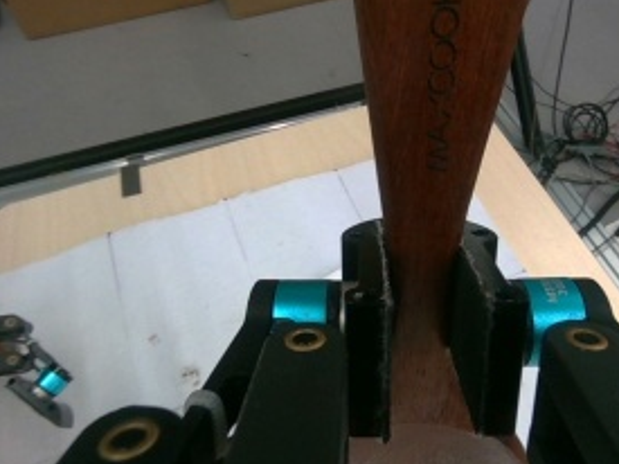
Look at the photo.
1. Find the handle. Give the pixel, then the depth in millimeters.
[444, 109], 70 millimetres
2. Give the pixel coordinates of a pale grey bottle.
I don't see the pale grey bottle anywhere in the frame.
